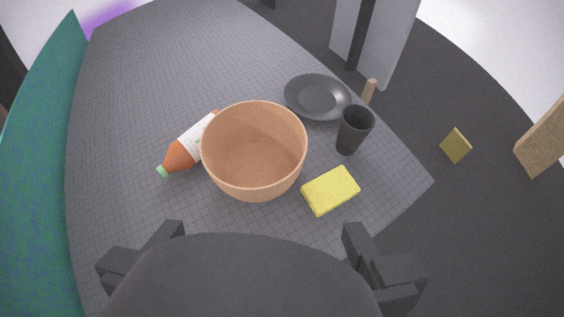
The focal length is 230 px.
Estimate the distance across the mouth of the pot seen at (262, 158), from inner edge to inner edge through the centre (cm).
18.6 centimeters
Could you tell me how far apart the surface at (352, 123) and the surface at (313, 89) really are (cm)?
18.9 centimeters
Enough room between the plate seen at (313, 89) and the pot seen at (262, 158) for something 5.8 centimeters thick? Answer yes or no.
Yes
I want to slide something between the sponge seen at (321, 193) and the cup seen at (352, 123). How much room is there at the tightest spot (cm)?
3.9 centimeters
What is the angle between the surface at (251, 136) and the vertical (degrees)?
21 degrees
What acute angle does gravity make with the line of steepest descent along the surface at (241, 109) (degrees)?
2 degrees
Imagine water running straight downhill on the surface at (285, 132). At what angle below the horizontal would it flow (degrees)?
79 degrees
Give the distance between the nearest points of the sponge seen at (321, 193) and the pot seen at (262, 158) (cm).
1.8 centimeters
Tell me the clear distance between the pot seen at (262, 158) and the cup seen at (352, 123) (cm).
8.3 centimeters
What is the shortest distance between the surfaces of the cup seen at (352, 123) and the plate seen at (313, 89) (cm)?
4.2 centimeters
